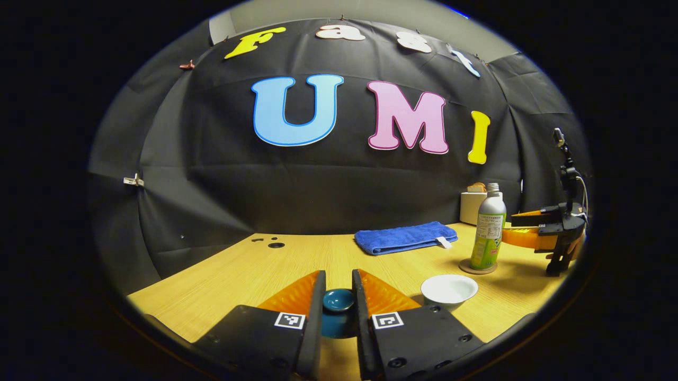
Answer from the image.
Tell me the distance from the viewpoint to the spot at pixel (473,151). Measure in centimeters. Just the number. 58.1
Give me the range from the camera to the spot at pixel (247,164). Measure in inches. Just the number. 20.3
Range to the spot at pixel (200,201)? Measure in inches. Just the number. 19.3
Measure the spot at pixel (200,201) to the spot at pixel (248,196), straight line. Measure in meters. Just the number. 0.214
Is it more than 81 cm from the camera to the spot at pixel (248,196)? Nope.
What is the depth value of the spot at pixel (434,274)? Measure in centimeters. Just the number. 26.5
